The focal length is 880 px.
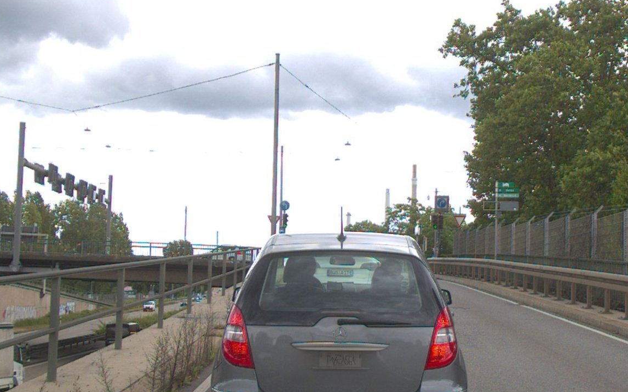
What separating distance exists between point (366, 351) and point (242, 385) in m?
0.83

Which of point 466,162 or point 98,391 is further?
point 466,162

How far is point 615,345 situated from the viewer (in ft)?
43.6

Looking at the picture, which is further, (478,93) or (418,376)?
(478,93)

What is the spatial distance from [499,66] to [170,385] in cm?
3849

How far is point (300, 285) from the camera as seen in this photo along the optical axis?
7.21 metres

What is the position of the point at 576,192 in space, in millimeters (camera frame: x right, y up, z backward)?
(9624, 127, -31920)

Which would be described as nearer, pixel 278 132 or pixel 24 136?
pixel 278 132

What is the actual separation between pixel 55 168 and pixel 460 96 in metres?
30.4

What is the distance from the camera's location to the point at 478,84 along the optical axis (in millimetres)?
45385

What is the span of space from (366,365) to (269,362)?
2.08 feet

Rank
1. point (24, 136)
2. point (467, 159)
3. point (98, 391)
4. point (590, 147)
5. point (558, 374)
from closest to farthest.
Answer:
point (98, 391) < point (558, 374) < point (590, 147) < point (467, 159) < point (24, 136)

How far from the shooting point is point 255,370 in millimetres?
5685

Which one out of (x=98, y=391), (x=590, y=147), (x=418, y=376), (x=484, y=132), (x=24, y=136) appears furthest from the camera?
(x=24, y=136)

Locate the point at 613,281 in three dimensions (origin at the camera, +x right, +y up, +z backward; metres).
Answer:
(6.04, -1.64, -17.41)

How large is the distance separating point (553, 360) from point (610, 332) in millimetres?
4163

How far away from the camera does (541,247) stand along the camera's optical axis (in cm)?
2790

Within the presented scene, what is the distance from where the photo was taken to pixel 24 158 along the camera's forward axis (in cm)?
5619

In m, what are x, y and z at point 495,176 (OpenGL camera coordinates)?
(8.33, 0.86, -40.30)

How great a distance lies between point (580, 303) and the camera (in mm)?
20377

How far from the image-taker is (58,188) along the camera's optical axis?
65272 mm

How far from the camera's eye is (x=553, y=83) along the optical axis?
3441cm

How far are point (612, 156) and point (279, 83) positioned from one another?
82.1ft
